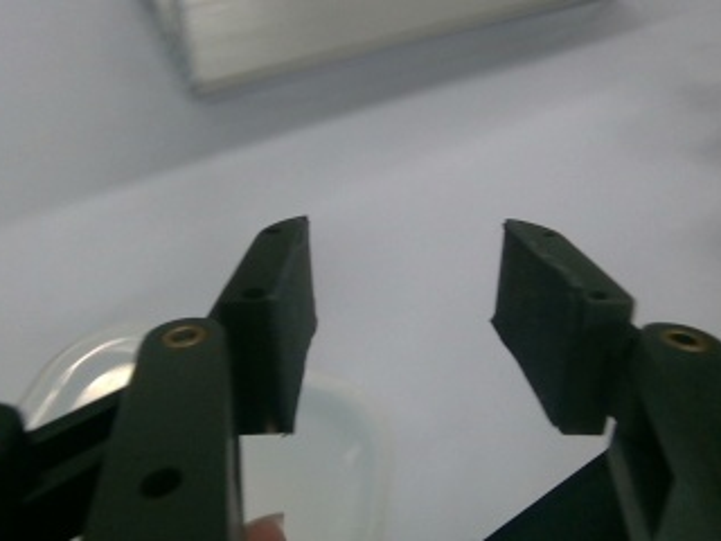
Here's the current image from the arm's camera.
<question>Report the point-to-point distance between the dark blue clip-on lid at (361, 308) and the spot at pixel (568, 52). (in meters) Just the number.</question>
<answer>not in frame</answer>
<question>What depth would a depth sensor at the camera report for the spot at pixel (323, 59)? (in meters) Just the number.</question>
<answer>0.328</answer>
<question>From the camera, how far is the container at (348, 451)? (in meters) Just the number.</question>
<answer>0.234</answer>
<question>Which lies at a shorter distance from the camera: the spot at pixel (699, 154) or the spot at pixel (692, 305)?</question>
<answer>spot at pixel (692, 305)</answer>
